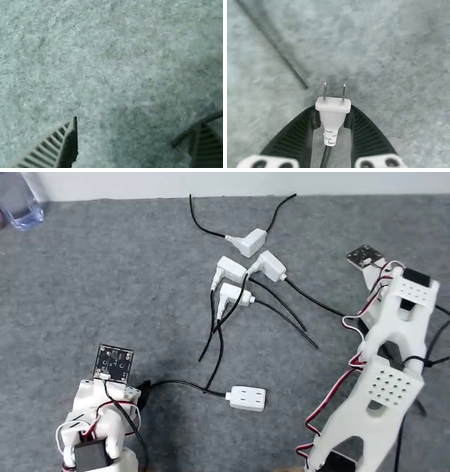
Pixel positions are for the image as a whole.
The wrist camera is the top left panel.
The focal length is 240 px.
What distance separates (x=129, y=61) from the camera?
171 millimetres

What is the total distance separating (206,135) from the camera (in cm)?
10.8

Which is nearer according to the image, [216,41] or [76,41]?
[216,41]

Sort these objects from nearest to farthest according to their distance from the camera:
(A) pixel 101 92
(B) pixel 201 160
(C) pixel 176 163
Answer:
(B) pixel 201 160 → (C) pixel 176 163 → (A) pixel 101 92

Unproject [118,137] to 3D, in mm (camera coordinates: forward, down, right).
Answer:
(157, 34, 4)

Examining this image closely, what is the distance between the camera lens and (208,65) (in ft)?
0.521

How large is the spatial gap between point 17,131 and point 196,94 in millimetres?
126

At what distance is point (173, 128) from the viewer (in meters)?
0.151

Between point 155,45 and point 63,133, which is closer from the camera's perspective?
point 63,133

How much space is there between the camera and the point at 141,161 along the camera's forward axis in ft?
0.490

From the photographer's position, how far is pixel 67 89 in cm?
17.6

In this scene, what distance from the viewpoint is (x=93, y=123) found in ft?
0.537

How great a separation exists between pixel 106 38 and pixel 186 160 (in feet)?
0.321

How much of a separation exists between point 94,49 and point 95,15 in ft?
0.094

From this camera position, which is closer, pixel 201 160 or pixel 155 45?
pixel 201 160

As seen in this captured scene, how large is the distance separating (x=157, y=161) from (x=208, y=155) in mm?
60

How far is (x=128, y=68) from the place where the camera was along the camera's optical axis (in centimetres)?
17.0

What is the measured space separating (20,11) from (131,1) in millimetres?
97

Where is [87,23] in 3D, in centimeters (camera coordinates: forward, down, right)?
(18.9, -4.7, -1.9)

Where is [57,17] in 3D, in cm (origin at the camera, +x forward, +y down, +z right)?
(19.7, -5.4, -4.4)

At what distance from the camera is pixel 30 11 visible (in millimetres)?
206

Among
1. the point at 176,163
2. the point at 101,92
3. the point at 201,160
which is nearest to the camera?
the point at 201,160

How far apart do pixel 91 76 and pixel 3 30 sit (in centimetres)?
9.5
